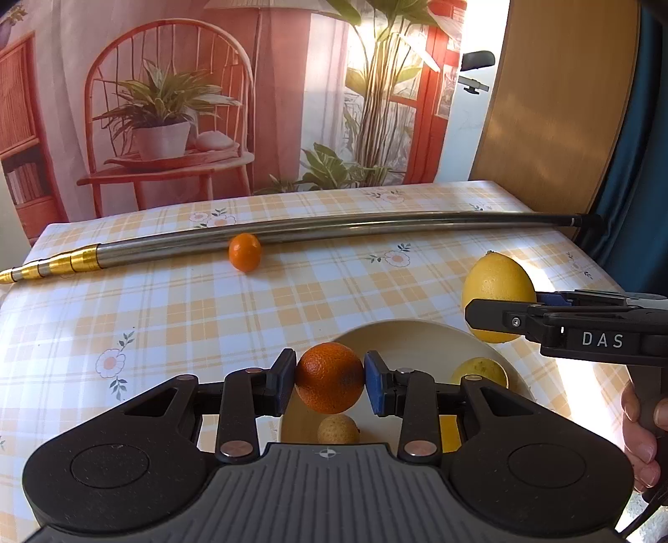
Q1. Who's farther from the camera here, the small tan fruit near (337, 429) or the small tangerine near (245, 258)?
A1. The small tangerine is the more distant one.

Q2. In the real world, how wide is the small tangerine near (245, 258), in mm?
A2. 34 mm, roughly.

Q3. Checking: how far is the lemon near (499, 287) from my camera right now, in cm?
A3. Looks like 17.7 cm.

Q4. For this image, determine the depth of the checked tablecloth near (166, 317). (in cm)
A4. I'd say 26.5 cm.

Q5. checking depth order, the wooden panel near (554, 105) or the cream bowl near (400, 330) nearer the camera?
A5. That's the cream bowl.

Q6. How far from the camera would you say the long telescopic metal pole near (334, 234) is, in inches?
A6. Depth: 14.5 in.

